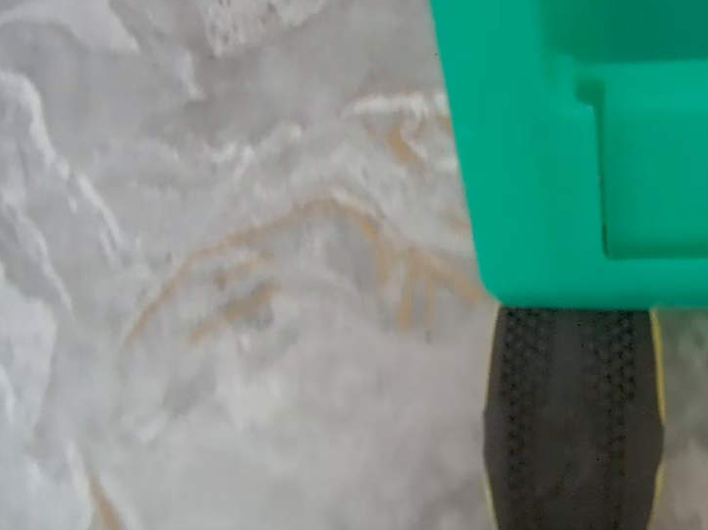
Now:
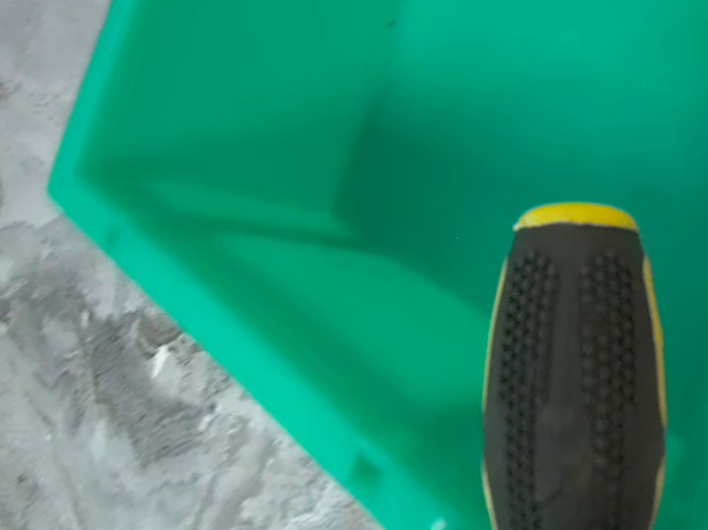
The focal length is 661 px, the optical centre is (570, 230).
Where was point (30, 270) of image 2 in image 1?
out of view
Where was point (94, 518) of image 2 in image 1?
out of view
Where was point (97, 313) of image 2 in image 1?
out of view
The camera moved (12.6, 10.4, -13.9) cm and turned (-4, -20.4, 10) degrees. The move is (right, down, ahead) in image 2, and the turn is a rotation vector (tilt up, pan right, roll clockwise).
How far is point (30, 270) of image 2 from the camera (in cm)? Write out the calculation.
Same point in image 1: out of view, so can't triangulate
Depth ≈ 32.1 cm
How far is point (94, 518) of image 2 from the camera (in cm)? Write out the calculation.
Same point in image 1: out of view, so can't triangulate
Depth ≈ 27.0 cm
